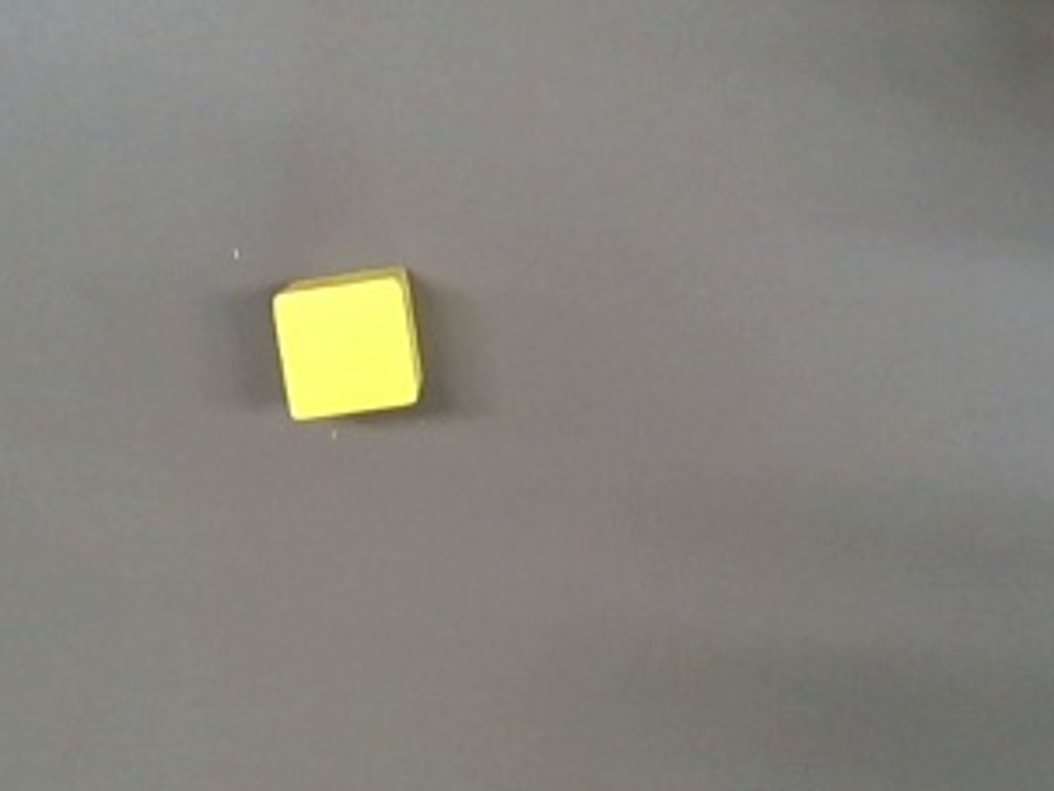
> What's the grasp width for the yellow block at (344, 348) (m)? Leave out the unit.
0.054
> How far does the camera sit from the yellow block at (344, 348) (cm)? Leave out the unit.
51.4
